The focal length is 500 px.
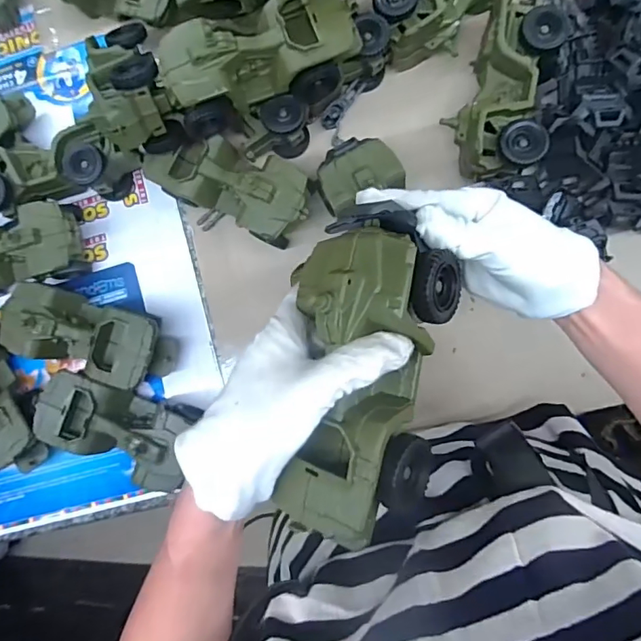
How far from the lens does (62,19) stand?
577mm

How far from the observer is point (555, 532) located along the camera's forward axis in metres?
0.280

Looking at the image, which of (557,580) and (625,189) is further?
(625,189)

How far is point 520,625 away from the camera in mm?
234

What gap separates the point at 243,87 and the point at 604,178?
0.362 metres

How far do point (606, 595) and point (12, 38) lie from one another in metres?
0.783

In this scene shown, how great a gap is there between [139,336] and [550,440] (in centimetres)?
40.0

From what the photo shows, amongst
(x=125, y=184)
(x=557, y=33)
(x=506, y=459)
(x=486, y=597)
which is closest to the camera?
(x=486, y=597)

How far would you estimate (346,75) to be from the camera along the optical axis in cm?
52.4

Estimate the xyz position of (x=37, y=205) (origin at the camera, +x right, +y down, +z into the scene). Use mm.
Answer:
(-315, -129, 522)

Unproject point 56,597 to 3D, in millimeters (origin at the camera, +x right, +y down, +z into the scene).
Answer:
(-570, 587, 1059)

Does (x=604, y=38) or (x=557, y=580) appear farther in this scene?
(x=604, y=38)

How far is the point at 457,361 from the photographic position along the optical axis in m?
0.554

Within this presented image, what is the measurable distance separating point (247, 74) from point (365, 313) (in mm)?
300

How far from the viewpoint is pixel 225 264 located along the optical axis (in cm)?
57.2

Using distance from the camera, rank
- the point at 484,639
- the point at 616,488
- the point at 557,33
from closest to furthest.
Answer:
the point at 484,639
the point at 616,488
the point at 557,33

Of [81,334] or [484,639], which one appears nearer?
[484,639]

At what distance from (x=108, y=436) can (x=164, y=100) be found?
34.6 cm

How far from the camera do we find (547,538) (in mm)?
277

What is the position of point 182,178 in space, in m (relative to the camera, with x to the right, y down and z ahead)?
(-0.148, -0.152, 0.512)

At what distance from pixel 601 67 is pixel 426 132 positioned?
177 millimetres

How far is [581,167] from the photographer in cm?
51.4

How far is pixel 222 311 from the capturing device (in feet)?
1.875
